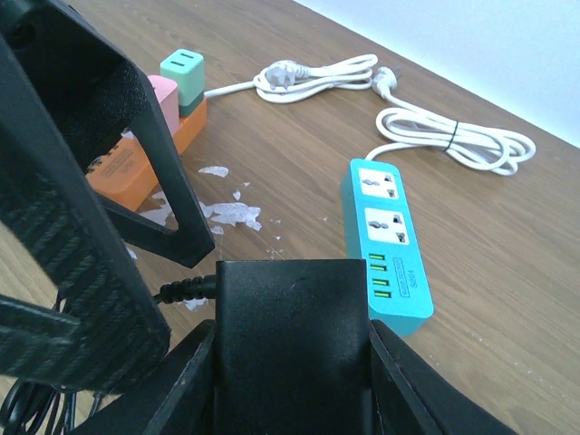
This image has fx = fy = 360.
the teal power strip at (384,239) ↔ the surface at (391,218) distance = 25 millimetres
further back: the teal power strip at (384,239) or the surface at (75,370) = the teal power strip at (384,239)
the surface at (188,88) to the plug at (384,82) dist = 274 millimetres
